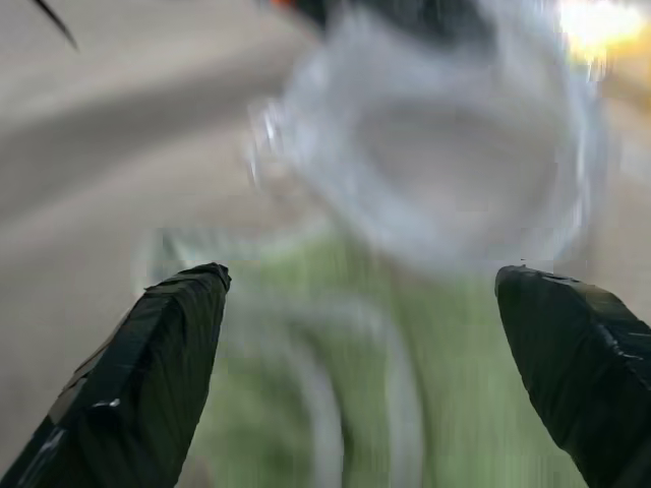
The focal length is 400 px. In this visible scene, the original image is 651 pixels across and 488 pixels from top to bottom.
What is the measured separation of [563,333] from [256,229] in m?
0.17

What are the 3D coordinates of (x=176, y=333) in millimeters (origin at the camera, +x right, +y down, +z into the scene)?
(-25, 16, 70)

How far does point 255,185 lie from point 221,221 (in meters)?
0.03

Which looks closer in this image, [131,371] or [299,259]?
[131,371]

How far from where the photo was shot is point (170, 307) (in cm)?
7.2

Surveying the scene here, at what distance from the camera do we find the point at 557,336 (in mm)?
75

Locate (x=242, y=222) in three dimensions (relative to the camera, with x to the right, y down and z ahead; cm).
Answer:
(-4.3, -1.2, 22.4)

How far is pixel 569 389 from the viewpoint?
2.75 inches

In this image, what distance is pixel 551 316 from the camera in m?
0.08

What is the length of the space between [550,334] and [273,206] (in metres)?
0.17

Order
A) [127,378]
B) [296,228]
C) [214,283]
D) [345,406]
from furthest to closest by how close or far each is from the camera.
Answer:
[296,228]
[345,406]
[214,283]
[127,378]

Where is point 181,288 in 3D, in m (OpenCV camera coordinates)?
(-0.028, 0.009, 0.080)

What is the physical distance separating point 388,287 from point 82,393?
155mm

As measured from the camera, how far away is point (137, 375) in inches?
2.31

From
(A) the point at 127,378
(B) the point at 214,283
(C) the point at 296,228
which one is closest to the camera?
(A) the point at 127,378

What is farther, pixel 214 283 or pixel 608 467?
pixel 214 283

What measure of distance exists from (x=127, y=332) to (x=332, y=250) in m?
0.15

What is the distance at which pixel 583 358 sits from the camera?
67mm

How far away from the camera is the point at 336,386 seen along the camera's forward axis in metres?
0.16

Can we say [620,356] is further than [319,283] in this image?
No

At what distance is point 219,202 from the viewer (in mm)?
233

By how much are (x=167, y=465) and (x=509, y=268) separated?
0.09 meters

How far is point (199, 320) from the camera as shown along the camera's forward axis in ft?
0.27
